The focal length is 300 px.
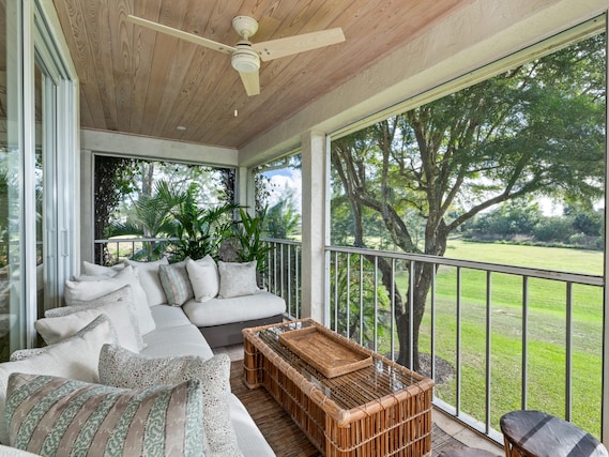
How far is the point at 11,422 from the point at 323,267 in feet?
8.62

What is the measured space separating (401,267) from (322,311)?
3.46 feet

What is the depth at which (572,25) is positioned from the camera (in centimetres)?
136

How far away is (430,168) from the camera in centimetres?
227

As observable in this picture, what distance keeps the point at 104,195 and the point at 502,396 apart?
490 cm

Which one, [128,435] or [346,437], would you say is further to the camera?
[346,437]

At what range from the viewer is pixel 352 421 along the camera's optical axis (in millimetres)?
1225

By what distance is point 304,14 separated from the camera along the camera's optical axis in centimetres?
179

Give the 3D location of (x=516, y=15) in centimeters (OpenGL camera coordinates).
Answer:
(101, 102, -139)

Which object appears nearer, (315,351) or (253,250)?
(315,351)

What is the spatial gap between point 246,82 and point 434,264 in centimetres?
181

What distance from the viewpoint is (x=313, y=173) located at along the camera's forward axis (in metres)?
3.10

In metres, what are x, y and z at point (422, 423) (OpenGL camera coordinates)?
(0.58, -0.95, -1.45)

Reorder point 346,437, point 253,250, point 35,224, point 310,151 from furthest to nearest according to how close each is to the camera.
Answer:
point 253,250 > point 310,151 > point 35,224 > point 346,437

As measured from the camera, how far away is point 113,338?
4.00ft

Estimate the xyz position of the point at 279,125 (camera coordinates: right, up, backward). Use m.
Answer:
(-0.29, 1.24, -3.65)

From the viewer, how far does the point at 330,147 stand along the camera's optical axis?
3.19 m

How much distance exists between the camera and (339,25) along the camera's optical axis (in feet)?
6.11

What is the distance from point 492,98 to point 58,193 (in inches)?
122

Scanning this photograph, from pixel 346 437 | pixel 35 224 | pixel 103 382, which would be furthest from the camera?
pixel 35 224

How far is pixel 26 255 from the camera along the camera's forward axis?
4.80 ft

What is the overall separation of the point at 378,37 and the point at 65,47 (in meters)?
2.15

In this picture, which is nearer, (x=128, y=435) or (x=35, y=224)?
(x=128, y=435)
